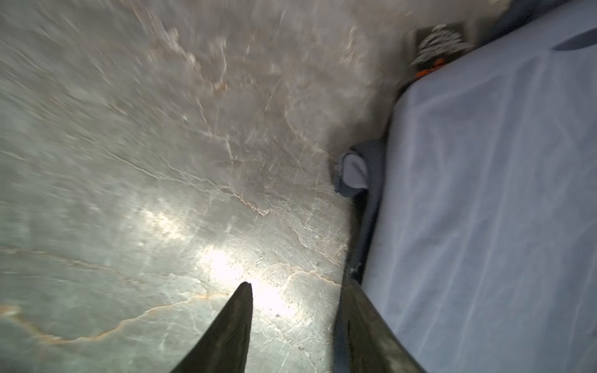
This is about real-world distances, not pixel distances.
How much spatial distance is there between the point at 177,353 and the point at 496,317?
30.7 centimetres

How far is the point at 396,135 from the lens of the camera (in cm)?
14.7

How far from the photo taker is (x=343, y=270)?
166 mm

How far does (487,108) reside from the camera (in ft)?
0.54

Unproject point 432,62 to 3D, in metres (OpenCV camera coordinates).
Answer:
(0.100, -0.082, 0.156)

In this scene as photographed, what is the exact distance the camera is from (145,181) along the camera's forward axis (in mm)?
121

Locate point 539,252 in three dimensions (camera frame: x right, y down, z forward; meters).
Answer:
(0.264, 0.074, 0.228)

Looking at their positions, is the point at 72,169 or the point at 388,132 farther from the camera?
the point at 388,132

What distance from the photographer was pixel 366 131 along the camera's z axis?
0.15 meters

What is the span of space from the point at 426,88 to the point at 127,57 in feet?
0.60

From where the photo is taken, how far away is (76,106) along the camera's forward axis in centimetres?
10.8

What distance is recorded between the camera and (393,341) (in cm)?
5.9

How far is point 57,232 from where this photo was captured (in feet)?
0.37

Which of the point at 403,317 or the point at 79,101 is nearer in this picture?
the point at 79,101

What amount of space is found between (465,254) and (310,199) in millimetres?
161

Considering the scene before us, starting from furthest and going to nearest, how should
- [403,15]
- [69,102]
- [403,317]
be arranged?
[403,317] → [403,15] → [69,102]

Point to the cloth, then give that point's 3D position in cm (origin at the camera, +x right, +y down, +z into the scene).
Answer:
[484,193], at (16.6, 1.1, 18.5)

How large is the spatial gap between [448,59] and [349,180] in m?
0.12
